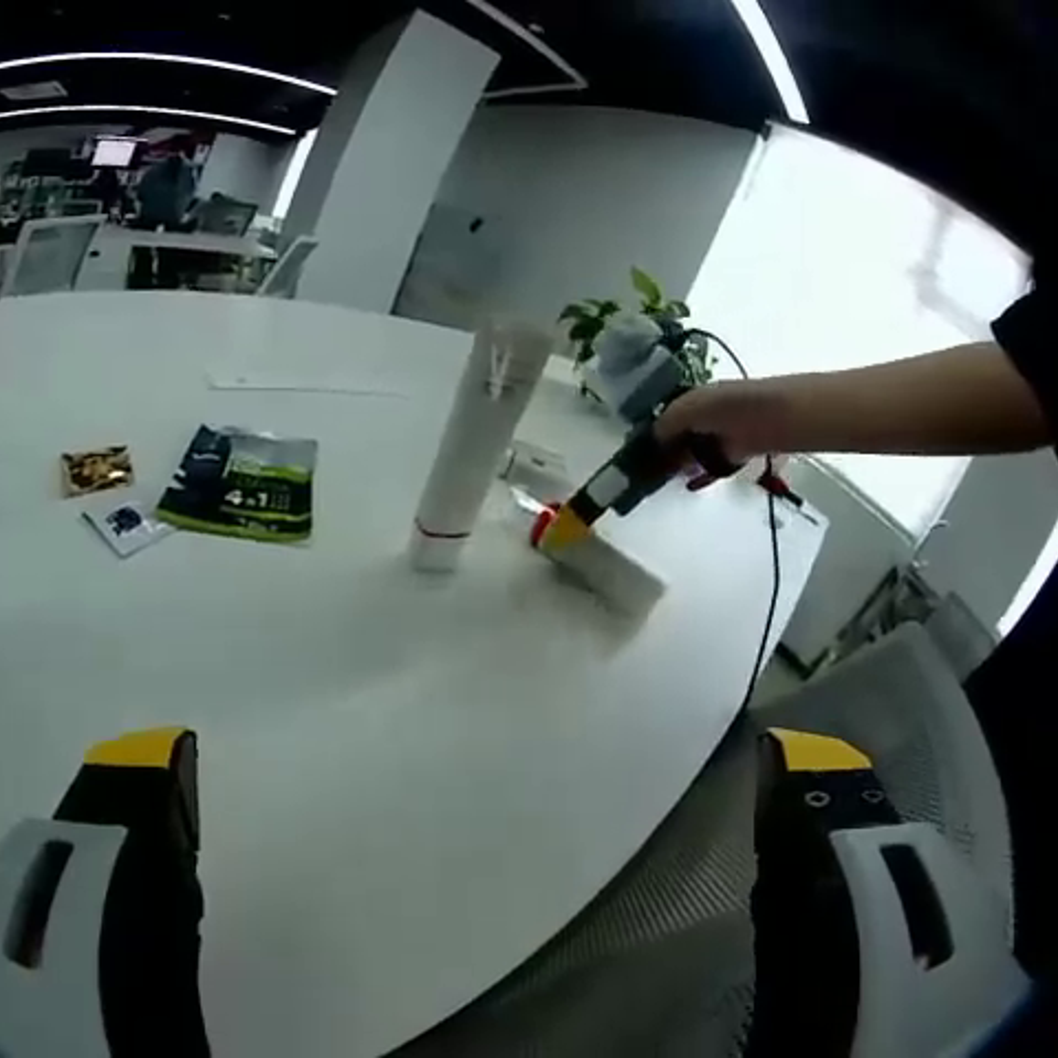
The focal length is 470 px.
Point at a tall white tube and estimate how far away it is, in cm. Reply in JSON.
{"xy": [508, 358], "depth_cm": 26.3}
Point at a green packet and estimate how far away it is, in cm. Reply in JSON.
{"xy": [243, 483], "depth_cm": 33.2}
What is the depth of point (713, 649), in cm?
39.3
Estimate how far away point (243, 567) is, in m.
0.27
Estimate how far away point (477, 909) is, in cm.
15.2
